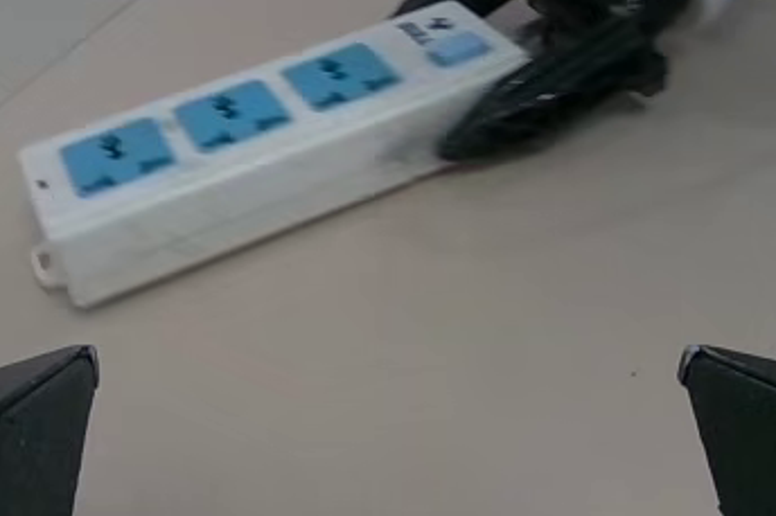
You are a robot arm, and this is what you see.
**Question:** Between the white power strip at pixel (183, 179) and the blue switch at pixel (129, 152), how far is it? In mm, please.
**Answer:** about 27mm

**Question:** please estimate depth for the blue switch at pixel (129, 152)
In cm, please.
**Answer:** about 30.1cm

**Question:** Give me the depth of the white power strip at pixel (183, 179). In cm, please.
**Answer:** about 28.7cm

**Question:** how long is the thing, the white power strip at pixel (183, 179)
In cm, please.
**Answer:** about 16.7cm

